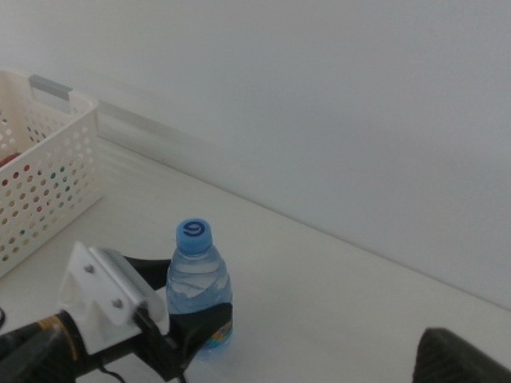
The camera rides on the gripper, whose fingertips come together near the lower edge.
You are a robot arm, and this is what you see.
What's the lateral misalignment of the bottle relative to the jaws?
Answer: Approximately 0.9 in to the left.
Quick check: fingertips to the bottle, along the approach axis, how far?
Answer: 13.7 in in the pointing direction.
